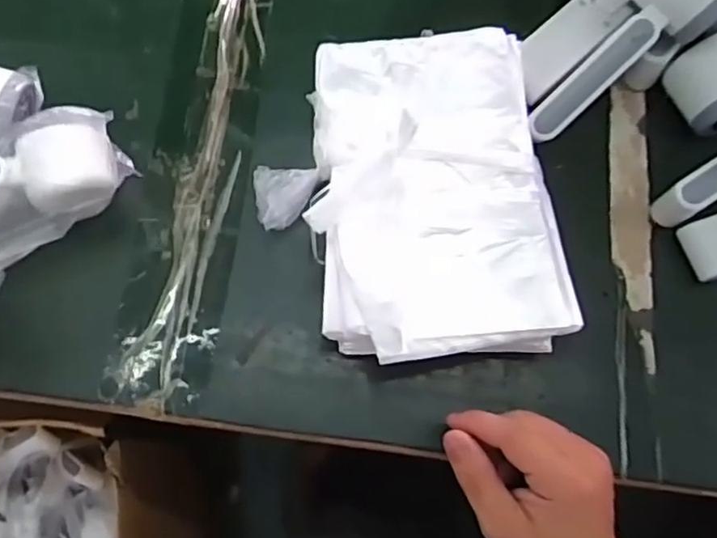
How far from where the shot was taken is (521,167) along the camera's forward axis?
448 mm

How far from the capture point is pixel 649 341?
45.4cm

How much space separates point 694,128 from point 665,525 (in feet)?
2.352

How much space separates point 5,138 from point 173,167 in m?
0.119

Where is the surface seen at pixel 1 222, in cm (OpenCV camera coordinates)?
(-25.1, -3.3, 43.3)

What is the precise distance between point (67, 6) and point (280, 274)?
30.1 centimetres

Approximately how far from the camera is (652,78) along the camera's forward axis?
503 millimetres

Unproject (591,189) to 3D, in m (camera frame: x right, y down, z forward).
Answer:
(0.171, -0.059, 0.498)

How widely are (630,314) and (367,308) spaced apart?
0.192 metres

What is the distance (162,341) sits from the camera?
1.431ft

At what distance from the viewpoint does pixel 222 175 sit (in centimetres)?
47.7

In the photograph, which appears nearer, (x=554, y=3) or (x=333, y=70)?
(x=333, y=70)

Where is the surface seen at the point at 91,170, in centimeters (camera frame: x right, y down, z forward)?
(-17.4, -6.4, 40.6)

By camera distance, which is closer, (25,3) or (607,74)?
(607,74)

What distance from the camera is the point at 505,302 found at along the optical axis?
41.7 centimetres

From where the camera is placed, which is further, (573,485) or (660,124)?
(660,124)

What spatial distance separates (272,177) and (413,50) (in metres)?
0.134

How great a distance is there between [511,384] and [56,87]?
41.4 cm

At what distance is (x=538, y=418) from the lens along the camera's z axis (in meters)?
0.399

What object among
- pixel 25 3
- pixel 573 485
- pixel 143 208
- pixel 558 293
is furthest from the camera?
pixel 25 3

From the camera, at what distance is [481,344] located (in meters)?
0.412

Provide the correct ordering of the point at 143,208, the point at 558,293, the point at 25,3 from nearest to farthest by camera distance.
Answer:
the point at 558,293, the point at 143,208, the point at 25,3

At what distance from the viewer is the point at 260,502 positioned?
3.495 ft
